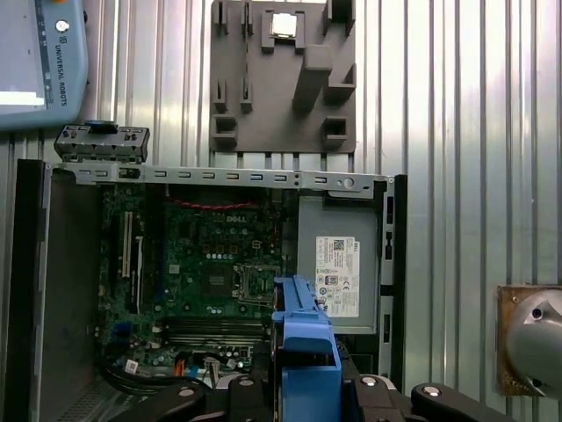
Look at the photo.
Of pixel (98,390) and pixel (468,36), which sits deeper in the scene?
Pixel (468,36)
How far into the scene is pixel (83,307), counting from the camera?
Approx. 16.7 inches
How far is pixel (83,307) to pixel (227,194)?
Approx. 9.8 inches
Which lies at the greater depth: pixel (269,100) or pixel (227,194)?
Pixel (269,100)
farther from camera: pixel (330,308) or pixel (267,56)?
Pixel (267,56)
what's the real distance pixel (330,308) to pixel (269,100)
Approx. 11.9 inches
